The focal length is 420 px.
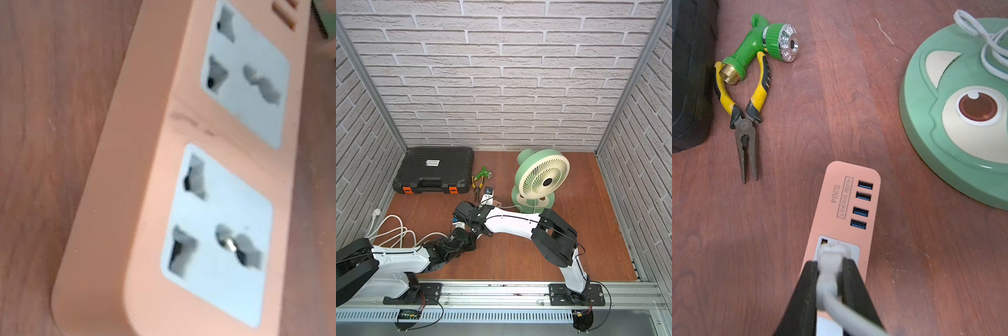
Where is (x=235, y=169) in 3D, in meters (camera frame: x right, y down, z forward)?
(0.015, 0.001, 0.113)

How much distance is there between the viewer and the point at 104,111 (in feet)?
0.417

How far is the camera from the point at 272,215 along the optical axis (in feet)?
0.388

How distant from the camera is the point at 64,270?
101mm

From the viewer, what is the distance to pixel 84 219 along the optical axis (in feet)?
0.349

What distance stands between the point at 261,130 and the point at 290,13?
4.5 centimetres

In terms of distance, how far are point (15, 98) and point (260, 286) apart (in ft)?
0.245

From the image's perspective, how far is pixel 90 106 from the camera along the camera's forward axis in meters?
0.124

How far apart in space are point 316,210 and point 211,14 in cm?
10.2

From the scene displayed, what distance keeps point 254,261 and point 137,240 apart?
3.6 cm

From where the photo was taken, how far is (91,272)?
9.2 cm

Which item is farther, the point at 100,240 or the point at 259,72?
the point at 259,72

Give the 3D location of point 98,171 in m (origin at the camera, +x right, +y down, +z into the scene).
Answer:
(-0.020, 0.001, 0.114)

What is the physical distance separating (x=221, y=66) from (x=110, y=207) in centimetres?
4.8

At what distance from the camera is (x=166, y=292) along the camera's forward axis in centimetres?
8.8

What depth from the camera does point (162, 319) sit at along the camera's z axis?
8.6 cm

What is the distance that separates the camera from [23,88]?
4.31 inches

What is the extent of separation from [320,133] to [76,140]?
0.426 feet

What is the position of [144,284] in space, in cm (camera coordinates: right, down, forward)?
(-0.5, 2.2, 8.5)

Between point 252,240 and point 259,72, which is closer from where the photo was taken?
point 252,240
